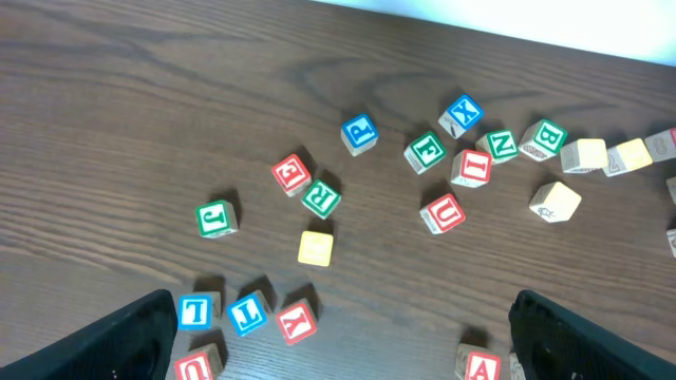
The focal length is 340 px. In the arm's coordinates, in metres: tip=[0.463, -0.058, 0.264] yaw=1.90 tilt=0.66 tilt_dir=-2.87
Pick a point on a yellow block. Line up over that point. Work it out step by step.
Yellow block: pixel (315, 249)
Where the gripper would land: (326, 275)
Error right in the image: about -0.012 m
Error up in the image: about 0.025 m
Image right, in the arm's axes = (cos(yaw), sin(yaw)) = (cos(1.90), sin(1.90)) = (-0.323, 0.946)
Image up, in the arm's axes = (-sin(yaw), cos(yaw)) = (-0.946, -0.323)
Move = error right * image right + error up * image up = -0.012 * (-0.323, 0.946) + 0.025 * (-0.946, -0.323) = (-0.020, -0.019) m
New position = tip + move = (0.463, -0.058) + (-0.020, -0.019) = (0.443, -0.077) m
Distance to move = sqrt((-0.020)^2 + (-0.019)^2) = 0.028 m
Already lined up (within 0.02 m)? 0.028 >= 0.02, so no
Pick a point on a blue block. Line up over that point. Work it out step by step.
Blue block: pixel (195, 305)
Where the gripper would land: (326, 275)
Error right in the image: about -0.123 m
Error up in the image: about -0.029 m
Image right, in the arm's axes = (cos(yaw), sin(yaw)) = (cos(1.90), sin(1.90)) = (-0.323, 0.946)
Image up, in the arm's axes = (-sin(yaw), cos(yaw)) = (-0.946, -0.323)
Move = error right * image right + error up * image up = -0.123 * (-0.323, 0.946) + (-0.029) * (-0.946, -0.323) = (0.067, -0.107) m
New position = tip + move = (0.463, -0.058) + (0.067, -0.107) = (0.530, -0.165) m
Distance to move = sqrt(0.067^2 + (-0.107)^2) = 0.126 m
Already lined up (within 0.02 m)? 0.126 >= 0.02, so no
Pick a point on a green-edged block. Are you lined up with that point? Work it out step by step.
Green-edged block: pixel (320, 200)
Where the gripper would land: (326, 275)
Error right in the image: about -0.008 m
Error up in the image: about 0.073 m
Image right, in the arm's axes = (cos(yaw), sin(yaw)) = (cos(1.90), sin(1.90)) = (-0.323, 0.946)
Image up, in the arm's axes = (-sin(yaw), cos(yaw)) = (-0.946, -0.323)
Move = error right * image right + error up * image up = -0.008 * (-0.323, 0.946) + 0.073 * (-0.946, -0.323) = (-0.066, -0.031) m
New position = tip + move = (0.463, -0.058) + (-0.066, -0.031) = (0.397, -0.089) m
Distance to move = sqrt((-0.066)^2 + (-0.031)^2) = 0.073 m
Lined up (within 0.02 m)? 0.073 >= 0.02, so no
